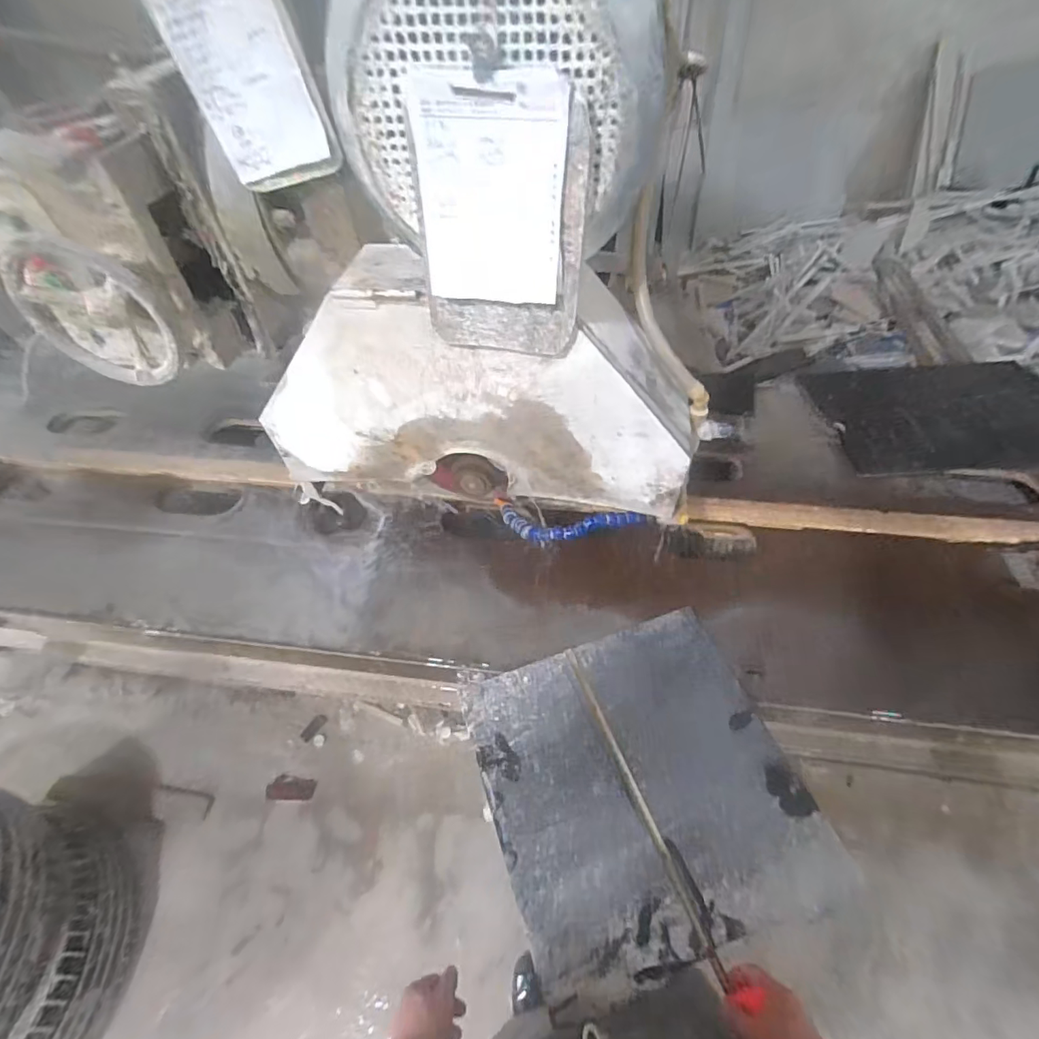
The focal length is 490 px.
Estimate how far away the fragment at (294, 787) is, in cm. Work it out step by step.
Edge pixels: (266, 787), (316, 788)
True span ~ 14.0 cm
Span in the image = sqrt((316 - 266)**2 + (788 - 787)**2) = 50 px
Depth = focal length * true span / span in the image = 490 * 14.0 / 50 = 137.2 cm
